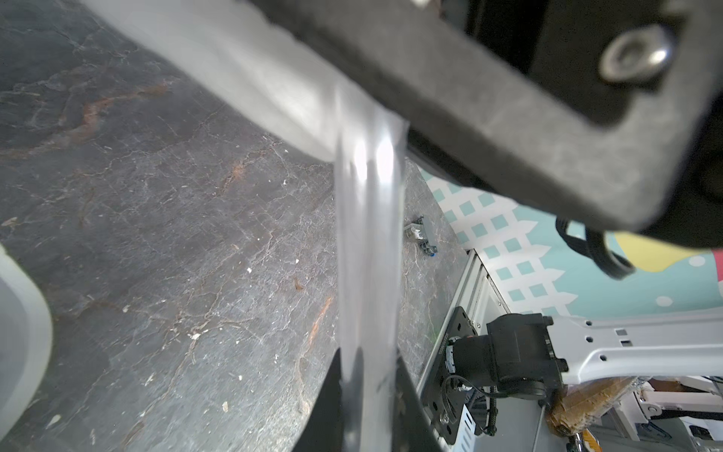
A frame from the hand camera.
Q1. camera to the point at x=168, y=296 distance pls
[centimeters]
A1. Maybe 19.1 cm.

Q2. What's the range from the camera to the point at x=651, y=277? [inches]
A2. About 19.0 in from the camera.

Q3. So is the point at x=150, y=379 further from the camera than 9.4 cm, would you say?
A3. yes

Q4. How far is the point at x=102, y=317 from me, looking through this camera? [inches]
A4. Approximately 6.5 in.

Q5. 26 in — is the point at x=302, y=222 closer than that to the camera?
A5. yes

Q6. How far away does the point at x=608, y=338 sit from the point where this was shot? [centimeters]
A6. Maybe 28.0 cm.

